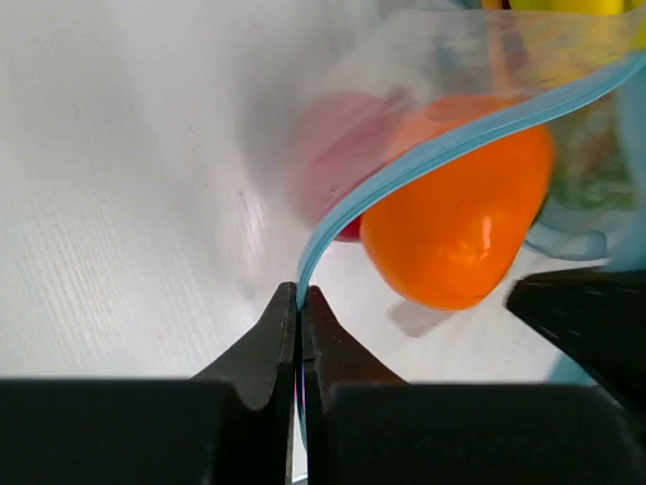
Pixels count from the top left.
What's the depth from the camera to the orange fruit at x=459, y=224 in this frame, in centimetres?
16.3 centimetres.
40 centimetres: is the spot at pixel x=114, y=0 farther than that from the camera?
No.
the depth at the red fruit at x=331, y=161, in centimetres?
32.9 centimetres.
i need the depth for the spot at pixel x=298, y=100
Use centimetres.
32.0 centimetres.
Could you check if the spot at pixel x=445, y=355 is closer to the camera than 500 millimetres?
Yes.
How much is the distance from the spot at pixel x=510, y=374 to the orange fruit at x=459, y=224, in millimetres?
285 millimetres.
